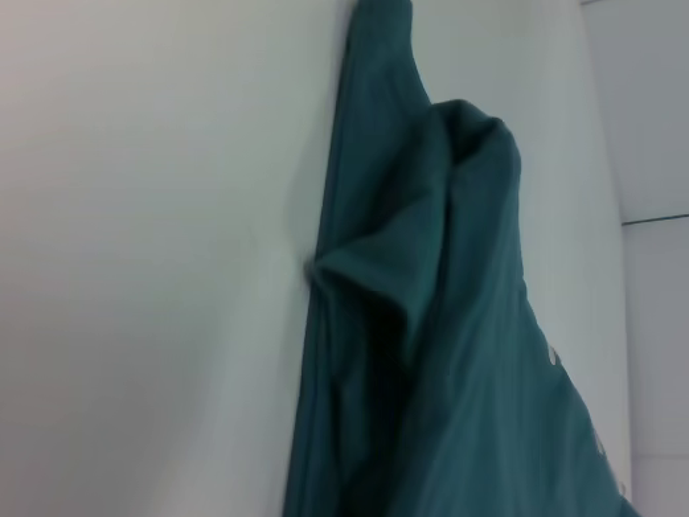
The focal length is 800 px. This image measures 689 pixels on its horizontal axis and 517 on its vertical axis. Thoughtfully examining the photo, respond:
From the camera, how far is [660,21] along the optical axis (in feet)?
3.194

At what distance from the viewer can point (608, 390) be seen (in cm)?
82.8

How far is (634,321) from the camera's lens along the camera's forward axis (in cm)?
111.3

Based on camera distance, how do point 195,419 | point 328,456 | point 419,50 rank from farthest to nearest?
point 419,50, point 328,456, point 195,419

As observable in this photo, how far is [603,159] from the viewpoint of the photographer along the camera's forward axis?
1.053 metres

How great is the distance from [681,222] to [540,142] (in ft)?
2.232

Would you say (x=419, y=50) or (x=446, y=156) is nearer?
(x=446, y=156)

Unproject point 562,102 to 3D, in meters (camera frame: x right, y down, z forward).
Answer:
(0.198, -0.142, 0.749)

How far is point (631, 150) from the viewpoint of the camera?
1.119 meters

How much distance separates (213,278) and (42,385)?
53mm

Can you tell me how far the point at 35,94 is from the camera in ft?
0.415

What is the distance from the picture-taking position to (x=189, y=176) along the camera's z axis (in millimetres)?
164

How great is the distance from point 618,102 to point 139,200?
101.5 centimetres

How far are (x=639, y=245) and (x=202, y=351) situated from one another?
3.689 feet

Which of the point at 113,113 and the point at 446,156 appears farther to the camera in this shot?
the point at 446,156

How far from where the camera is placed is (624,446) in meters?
0.918

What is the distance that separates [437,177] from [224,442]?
0.392 ft

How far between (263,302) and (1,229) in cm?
7.8

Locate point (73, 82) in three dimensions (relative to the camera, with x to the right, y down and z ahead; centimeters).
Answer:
(-4.5, -3.0, 13.5)

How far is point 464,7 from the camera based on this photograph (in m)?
0.416

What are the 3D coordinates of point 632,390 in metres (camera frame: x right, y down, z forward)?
(0.366, 0.169, 1.045)

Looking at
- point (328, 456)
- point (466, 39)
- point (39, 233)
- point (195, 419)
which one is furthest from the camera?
point (466, 39)

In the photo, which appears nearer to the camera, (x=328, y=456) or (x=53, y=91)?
(x=53, y=91)
